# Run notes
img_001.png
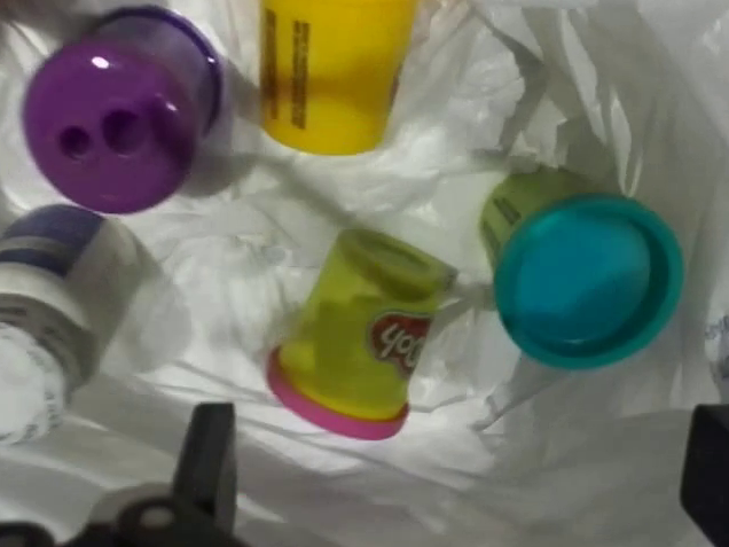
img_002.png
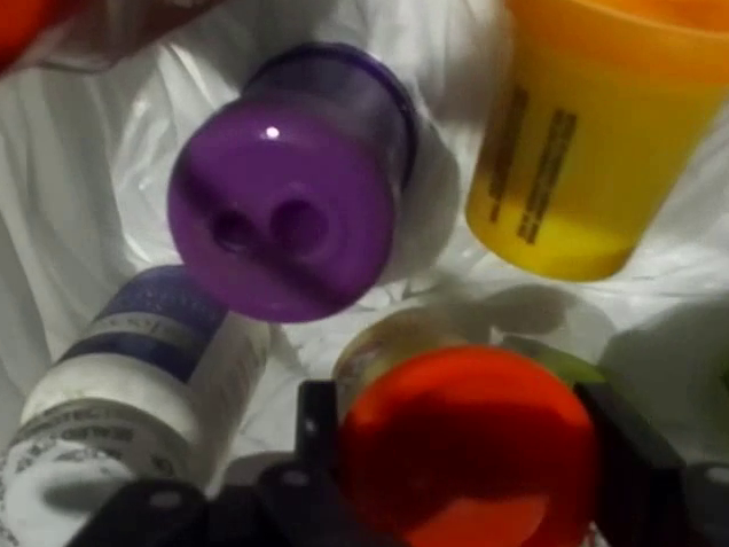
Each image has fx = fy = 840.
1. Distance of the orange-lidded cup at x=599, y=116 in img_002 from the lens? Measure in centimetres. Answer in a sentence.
From where the picture was taken, the orange-lidded cup at x=599, y=116 in img_002 is about 14.8 cm away.
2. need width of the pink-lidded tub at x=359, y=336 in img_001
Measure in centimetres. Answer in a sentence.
To fit around the pink-lidded tub at x=359, y=336 in img_001, the fingers should spread 4.1 cm.
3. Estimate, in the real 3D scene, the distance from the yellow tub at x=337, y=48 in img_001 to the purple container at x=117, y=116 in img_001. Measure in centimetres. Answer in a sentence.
A straight line from the yellow tub at x=337, y=48 in img_001 to the purple container at x=117, y=116 in img_001 would be 5.9 cm long.
